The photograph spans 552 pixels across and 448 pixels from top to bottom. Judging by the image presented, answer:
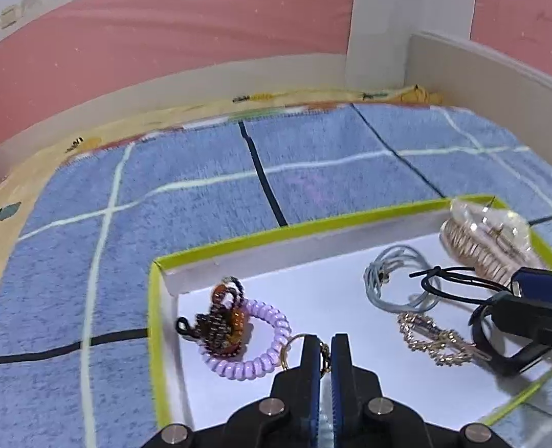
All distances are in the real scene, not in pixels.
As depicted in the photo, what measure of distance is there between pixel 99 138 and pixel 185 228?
1.150 m

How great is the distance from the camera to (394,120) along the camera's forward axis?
417 mm

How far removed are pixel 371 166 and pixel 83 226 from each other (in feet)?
1.004

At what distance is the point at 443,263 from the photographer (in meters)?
0.210

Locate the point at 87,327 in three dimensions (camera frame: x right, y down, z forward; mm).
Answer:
(-136, 66, 184)

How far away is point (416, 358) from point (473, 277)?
0.082 meters

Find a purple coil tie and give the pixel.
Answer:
(252, 346)

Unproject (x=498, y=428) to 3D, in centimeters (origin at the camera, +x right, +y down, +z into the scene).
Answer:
(11.8, 11.0, 11.1)

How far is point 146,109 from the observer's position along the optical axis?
3.911 feet

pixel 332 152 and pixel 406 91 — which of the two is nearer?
pixel 332 152

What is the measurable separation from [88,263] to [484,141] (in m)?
0.529

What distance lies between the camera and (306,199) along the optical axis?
28.1 centimetres

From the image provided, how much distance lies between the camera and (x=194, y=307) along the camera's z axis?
0.191 metres

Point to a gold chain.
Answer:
[436,340]

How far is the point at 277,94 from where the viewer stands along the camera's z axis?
1291 mm

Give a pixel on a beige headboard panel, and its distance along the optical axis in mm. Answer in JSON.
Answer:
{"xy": [507, 111], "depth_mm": 791}

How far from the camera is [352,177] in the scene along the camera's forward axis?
0.310 meters

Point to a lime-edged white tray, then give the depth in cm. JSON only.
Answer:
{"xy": [277, 238], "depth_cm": 20.1}

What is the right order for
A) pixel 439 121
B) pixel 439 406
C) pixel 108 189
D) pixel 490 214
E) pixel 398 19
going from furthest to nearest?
pixel 398 19 > pixel 439 121 > pixel 108 189 > pixel 490 214 > pixel 439 406

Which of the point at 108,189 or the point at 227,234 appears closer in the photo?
the point at 227,234

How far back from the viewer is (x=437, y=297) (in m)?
0.185
